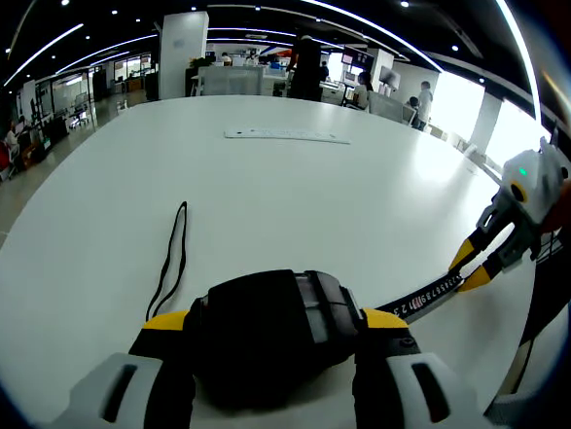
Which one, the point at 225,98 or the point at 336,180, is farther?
the point at 225,98

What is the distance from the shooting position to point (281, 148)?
0.38 m

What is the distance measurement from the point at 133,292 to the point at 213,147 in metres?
0.28

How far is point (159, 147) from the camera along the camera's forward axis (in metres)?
0.32

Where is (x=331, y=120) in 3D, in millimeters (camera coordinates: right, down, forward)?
(156, -324, 640)

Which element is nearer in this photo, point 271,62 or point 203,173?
point 203,173

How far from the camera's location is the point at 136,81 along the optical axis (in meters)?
3.58

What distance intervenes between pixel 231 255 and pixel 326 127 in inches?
19.35

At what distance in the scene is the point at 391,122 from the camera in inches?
40.33

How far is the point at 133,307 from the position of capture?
11.8 centimetres

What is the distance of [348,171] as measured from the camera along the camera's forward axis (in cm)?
34.3

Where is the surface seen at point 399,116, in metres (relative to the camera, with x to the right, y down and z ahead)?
(0.909, -0.793, 1.323)

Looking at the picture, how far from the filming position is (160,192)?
8.95 inches

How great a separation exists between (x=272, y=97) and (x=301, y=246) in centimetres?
85.9

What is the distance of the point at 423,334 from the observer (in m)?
0.13

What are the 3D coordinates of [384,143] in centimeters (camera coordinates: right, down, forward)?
(31.0, -22.4, 56.2)

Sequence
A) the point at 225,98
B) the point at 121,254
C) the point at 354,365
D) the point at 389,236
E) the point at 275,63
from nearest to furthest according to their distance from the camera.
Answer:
the point at 354,365
the point at 121,254
the point at 389,236
the point at 225,98
the point at 275,63

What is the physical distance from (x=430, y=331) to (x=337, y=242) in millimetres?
139

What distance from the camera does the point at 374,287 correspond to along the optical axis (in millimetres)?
172

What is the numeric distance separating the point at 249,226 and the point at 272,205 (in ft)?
0.14

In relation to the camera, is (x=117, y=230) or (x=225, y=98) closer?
(x=117, y=230)

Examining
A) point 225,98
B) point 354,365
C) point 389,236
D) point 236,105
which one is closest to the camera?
point 354,365

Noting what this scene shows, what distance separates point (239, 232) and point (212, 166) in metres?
0.14
